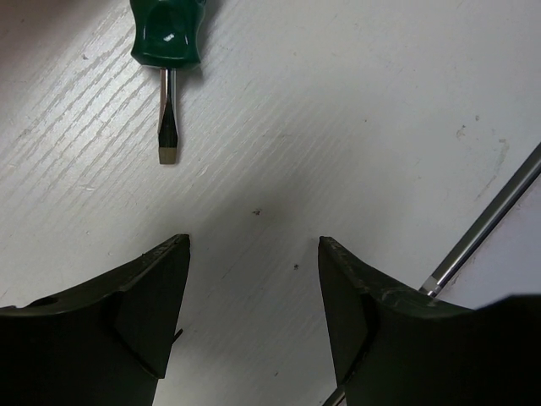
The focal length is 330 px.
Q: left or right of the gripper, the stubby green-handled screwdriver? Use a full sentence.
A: The side of the gripper that the stubby green-handled screwdriver is on is the left.
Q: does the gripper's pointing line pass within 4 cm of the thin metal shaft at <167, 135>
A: no
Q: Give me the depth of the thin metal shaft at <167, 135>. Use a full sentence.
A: The distance between the lens and the thin metal shaft at <167, 135> is 13.4 cm.
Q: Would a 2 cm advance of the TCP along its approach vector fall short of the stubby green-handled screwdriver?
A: yes
